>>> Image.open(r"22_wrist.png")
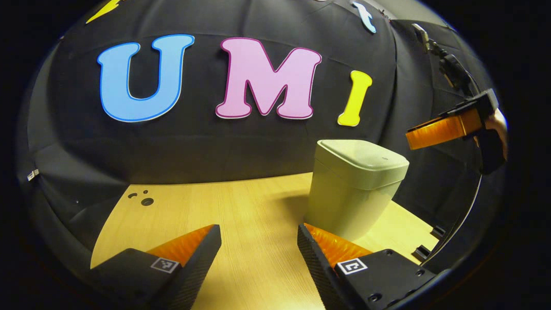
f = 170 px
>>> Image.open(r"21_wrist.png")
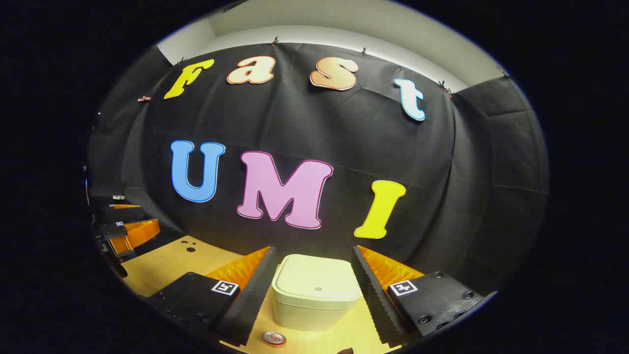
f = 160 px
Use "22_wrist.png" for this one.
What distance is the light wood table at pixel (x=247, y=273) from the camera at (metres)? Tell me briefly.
Roughly 0.285 metres.
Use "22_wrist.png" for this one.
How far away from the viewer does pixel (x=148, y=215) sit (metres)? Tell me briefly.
Estimated at 0.388 metres.
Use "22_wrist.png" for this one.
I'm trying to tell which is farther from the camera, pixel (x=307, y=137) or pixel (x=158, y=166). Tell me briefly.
The more distant is pixel (x=307, y=137).
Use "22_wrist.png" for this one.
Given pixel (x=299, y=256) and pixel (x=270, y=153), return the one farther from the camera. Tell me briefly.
Pixel (x=270, y=153) is the farther one.
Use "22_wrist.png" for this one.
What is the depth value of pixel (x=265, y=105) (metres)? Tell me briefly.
0.520 metres from the camera.
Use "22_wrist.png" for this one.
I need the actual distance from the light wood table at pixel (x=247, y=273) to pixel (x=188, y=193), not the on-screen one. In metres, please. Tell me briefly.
Roughly 0.409 metres.
